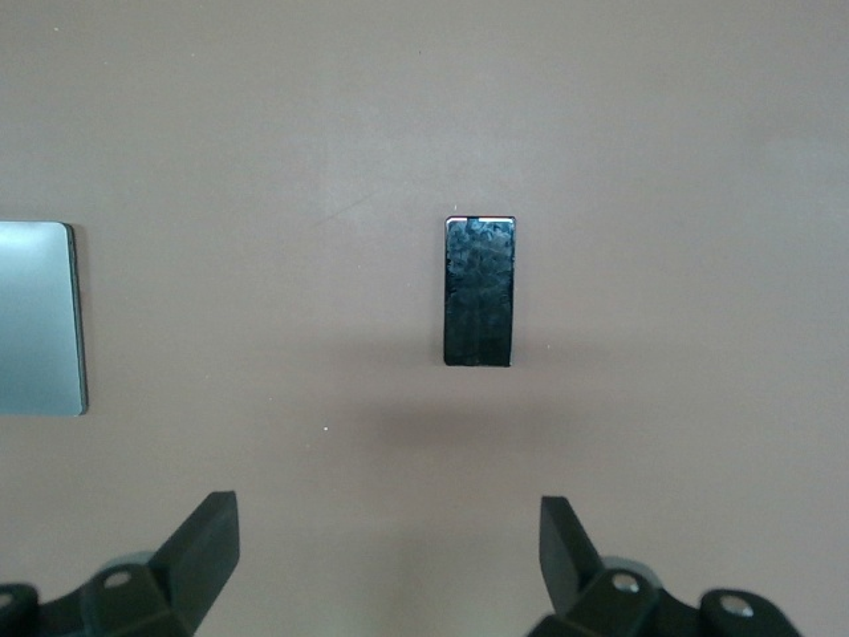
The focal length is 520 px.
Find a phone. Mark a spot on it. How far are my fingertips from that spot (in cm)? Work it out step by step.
Where the fingertips would meet: at (394, 507), depth ≈ 16.4 cm
Phone: at (479, 242), depth ≈ 53.1 cm
Forward = object depth - fingertip depth = 53.1 - 16.4 = 36.7 cm
Right of the fingertips ≈ 6.4 cm
Down from the fingertips ≈ -14.1 cm
Straight-line distance = sqrt(forward^2 + right^2 + down^2) = sqrt(36.7^2 + 6.4^2 + (-14.1)^2) = 39.8 cm
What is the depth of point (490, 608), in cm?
59.2
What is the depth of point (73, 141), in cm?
52.9
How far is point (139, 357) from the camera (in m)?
0.56
